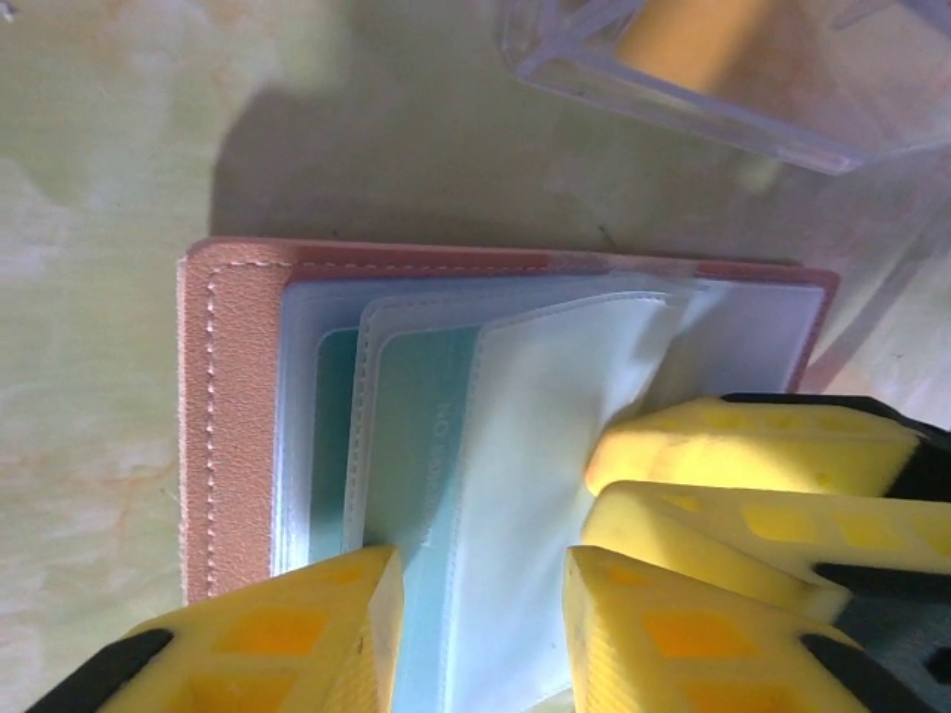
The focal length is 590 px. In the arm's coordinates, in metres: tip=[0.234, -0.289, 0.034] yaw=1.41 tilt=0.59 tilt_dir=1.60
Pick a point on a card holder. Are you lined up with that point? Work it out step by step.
Card holder: at (231, 418)
Going straight down, the gripper lands at: (448, 503)
Offset right in the image: about -0.032 m
Offset up in the image: about 0.023 m
Image right, in the arm's axes = (cos(yaw), sin(yaw)) = (cos(1.41), sin(1.41)) = (0.160, 0.987)
Image up, in the arm's axes = (-sin(yaw), cos(yaw)) = (-0.987, 0.160)
Move = offset right * image right + offset up * image up = -0.032 * (0.160, 0.987) + 0.023 * (-0.987, 0.160) = (-0.028, -0.028) m
Goal = tip + move = (0.234, -0.289) + (-0.028, -0.028) = (0.206, -0.317) m
Length of the move = sqrt((-0.028)^2 + (-0.028)^2) = 0.040 m
Lined up (within 0.02 m)? 0.040 >= 0.02, so no
